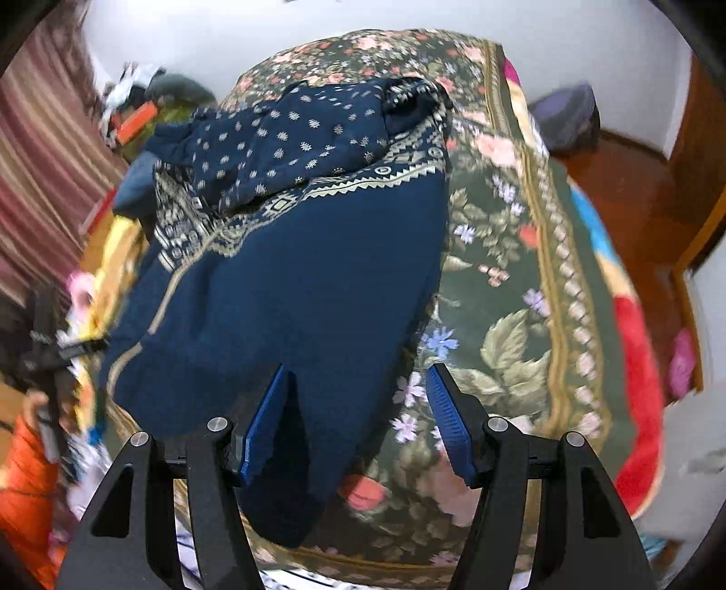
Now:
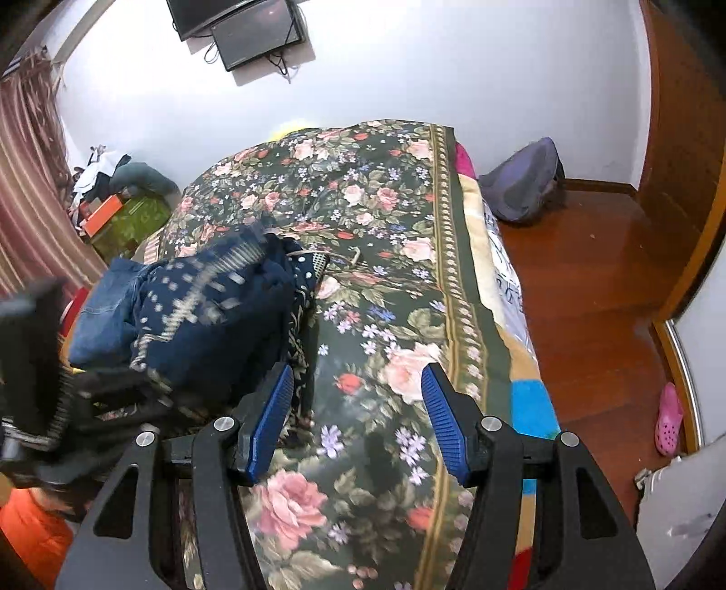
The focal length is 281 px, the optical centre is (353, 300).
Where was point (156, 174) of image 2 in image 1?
[193, 84]
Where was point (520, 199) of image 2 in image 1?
[556, 132]
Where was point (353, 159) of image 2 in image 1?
[414, 52]
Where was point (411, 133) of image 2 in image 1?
[466, 41]
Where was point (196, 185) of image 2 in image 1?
[254, 70]
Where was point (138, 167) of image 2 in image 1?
[175, 78]
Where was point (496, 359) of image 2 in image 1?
[556, 164]
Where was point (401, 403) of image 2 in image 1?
[493, 160]
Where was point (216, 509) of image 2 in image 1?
on the gripper
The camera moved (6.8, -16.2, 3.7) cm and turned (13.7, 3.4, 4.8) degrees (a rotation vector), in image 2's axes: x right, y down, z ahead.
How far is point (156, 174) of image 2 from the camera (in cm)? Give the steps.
In image 1: (193, 84)
Lens distortion: too large to triangulate
Depth by eye ≈ 126.8 cm
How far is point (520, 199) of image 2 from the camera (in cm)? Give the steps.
In image 1: (556, 132)
Lens distortion: too large to triangulate
Depth by eye ≈ 103.3 cm
